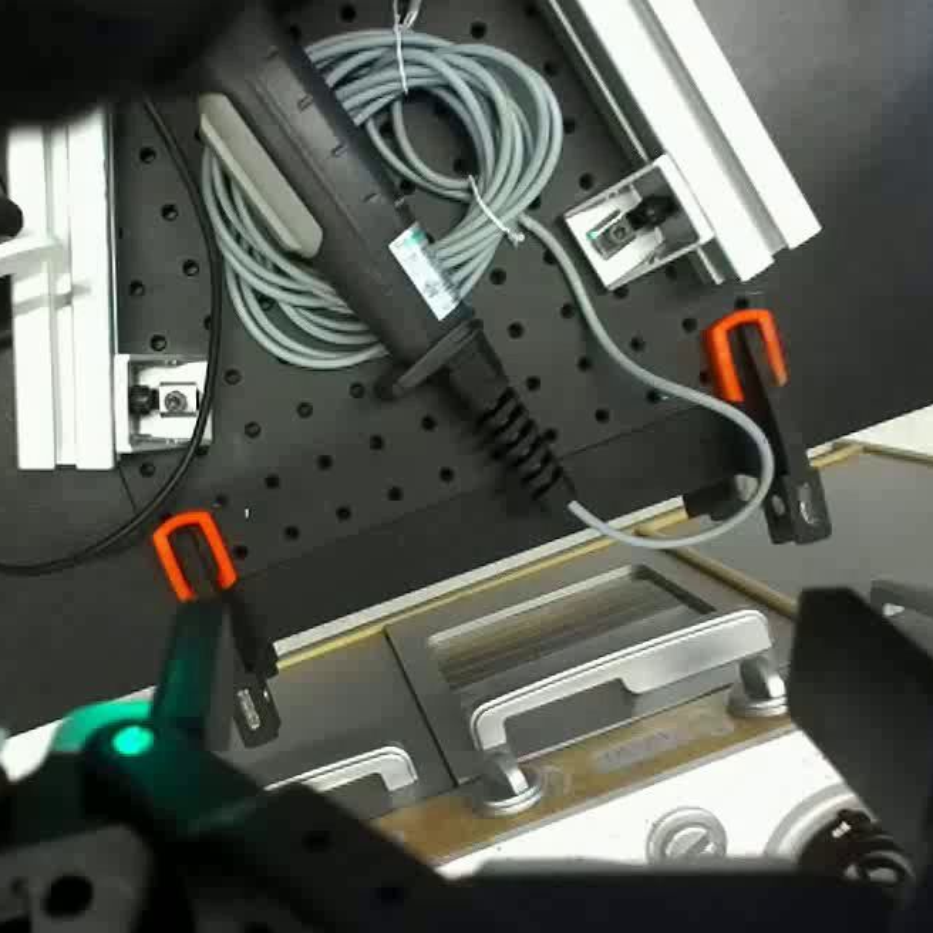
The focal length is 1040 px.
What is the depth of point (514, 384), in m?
0.479
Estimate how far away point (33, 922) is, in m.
0.100
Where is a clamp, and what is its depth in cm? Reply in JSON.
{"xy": [256, 713], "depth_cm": 46.7}
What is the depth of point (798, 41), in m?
0.458
